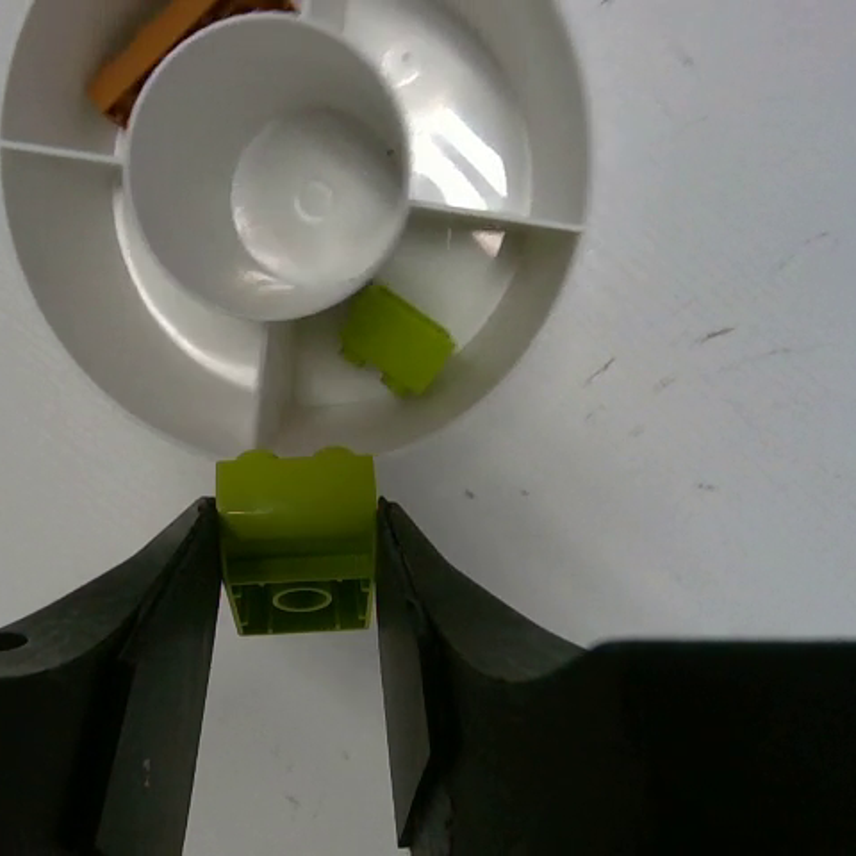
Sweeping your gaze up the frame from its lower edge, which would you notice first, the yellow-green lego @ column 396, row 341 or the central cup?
the yellow-green lego
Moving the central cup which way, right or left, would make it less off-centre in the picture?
right
